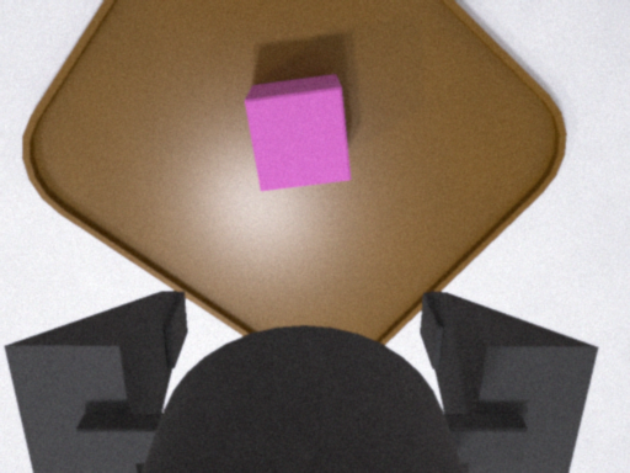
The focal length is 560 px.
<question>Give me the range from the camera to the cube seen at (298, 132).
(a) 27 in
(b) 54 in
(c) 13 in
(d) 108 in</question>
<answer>(c) 13 in</answer>
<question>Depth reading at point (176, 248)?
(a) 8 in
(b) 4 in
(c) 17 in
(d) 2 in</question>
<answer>(c) 17 in</answer>
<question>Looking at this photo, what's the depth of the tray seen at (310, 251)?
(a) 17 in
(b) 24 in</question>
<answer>(a) 17 in</answer>
